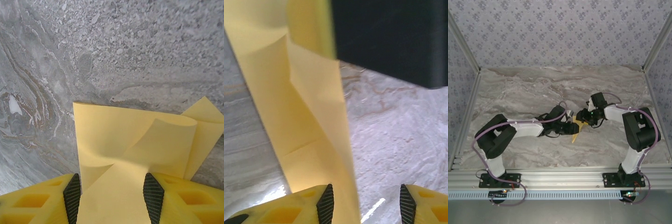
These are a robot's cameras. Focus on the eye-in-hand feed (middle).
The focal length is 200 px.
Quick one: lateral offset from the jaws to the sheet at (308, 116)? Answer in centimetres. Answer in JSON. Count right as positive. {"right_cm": -3.5}
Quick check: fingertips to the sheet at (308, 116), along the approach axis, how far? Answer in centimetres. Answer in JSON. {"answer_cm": 4.1}
